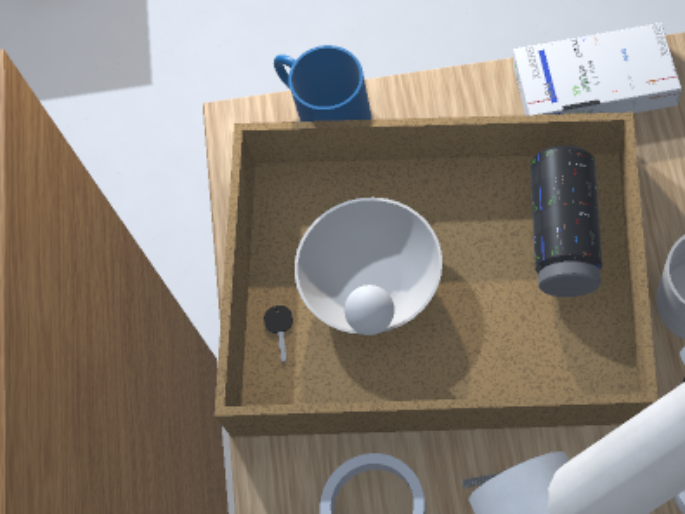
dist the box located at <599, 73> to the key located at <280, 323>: 0.4 m
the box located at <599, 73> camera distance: 1.3 m
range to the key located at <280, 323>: 1.2 m
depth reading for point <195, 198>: 2.2 m
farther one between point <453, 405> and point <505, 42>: point <505, 42>
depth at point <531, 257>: 1.2 m
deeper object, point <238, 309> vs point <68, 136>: point <68, 136>
